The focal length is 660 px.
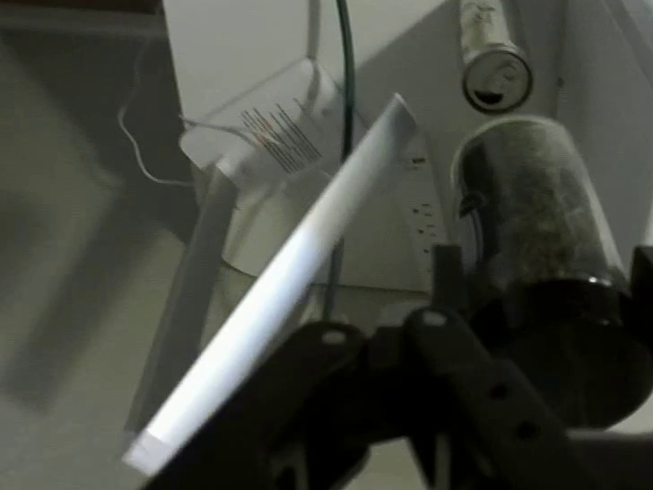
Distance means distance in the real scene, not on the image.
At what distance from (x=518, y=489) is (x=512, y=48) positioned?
0.435m

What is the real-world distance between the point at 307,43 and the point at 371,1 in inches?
2.98

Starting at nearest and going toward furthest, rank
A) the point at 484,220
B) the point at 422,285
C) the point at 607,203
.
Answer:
the point at 484,220
the point at 607,203
the point at 422,285

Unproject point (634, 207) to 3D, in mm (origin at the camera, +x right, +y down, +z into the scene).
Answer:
(177, -21, 359)

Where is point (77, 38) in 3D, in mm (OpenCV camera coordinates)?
(-475, -403, 1351)

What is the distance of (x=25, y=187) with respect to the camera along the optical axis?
100.2 centimetres

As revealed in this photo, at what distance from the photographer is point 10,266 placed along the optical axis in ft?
2.886

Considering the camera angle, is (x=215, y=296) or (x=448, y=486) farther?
(x=215, y=296)

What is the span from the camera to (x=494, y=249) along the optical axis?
0.523 feet

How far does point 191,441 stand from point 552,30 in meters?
0.583

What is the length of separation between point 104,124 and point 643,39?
0.942m

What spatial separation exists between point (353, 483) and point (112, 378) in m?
0.281

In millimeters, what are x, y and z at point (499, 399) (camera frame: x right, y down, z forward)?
(25, 23, 94)

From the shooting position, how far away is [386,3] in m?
0.598

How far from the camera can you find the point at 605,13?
0.419m

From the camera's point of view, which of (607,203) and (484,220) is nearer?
(484,220)

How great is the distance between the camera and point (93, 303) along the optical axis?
2.704ft

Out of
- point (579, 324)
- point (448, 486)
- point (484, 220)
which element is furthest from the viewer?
point (484, 220)

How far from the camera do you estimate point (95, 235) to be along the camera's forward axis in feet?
3.006

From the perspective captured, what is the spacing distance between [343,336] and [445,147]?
1.912 feet

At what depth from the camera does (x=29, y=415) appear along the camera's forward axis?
71.2cm

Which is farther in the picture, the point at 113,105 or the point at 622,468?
the point at 113,105

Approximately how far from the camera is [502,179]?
179mm
